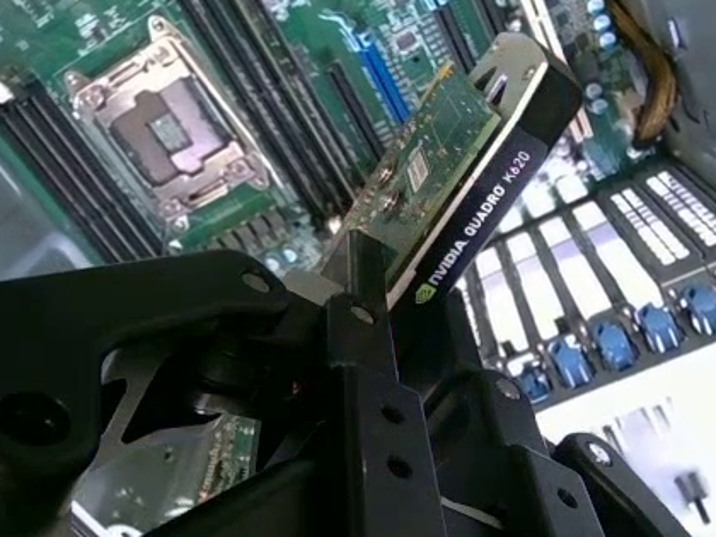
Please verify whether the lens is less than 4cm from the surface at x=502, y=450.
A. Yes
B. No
B

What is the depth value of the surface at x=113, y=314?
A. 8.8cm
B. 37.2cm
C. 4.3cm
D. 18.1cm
A

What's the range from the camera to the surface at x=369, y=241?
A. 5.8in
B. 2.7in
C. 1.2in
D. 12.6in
A

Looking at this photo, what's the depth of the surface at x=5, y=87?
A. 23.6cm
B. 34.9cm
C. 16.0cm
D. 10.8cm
B

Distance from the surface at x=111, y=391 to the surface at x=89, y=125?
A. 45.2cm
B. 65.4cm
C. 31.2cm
C

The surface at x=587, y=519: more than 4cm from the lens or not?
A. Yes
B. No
A

